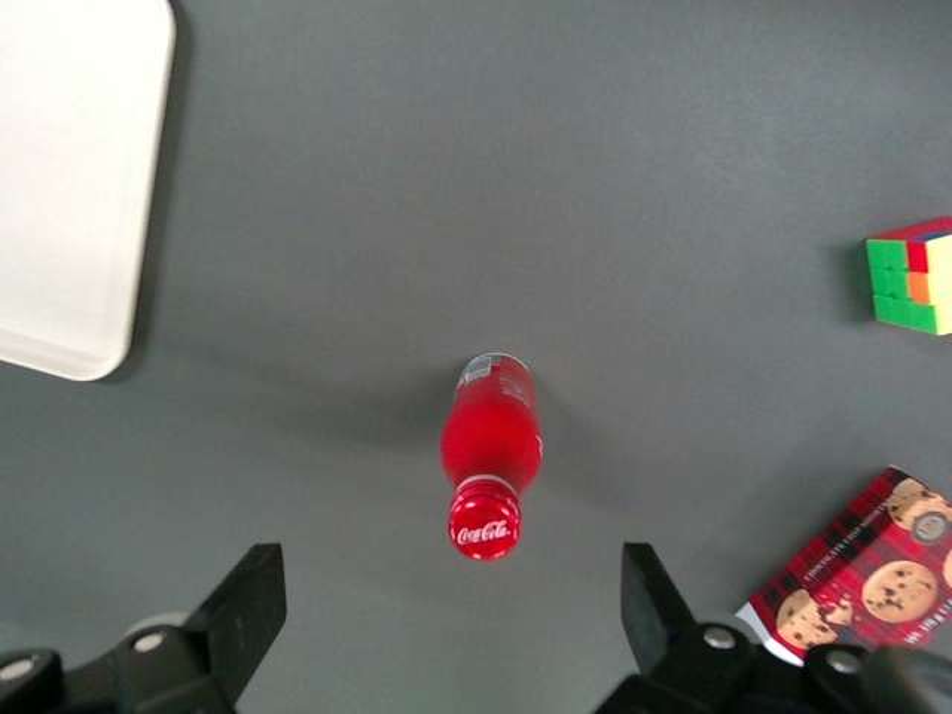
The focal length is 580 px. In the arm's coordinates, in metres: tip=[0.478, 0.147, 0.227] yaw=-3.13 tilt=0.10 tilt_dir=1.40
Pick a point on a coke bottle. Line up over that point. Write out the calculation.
Coke bottle: pixel (491, 446)
Spot straight below the gripper: (471, 386)
Gap right in the picture ≈ 0.011 m
Gap up in the picture ≈ -0.013 m
Picture right, in the arm's axes = (cos(yaw), sin(yaw)) = (cos(-3.13), sin(-3.13)) = (-1.000, -0.012)
Picture up, in the arm's axes = (-sin(yaw), cos(yaw)) = (0.012, -1.000)
Move = gap right × picture right + gap up × picture up = 0.011 × (-1.000, -0.012) + (-0.013) × (0.012, -1.000) = (-0.011, 0.013) m
New position = tip + move = (0.478, 0.147) + (-0.011, 0.013) = (0.467, 0.160) m
Distance to move = √((-0.011)² + 0.013²) = 0.017 m
Lined up already (within 0.02 m)? 0.017 < 0.02, so yes
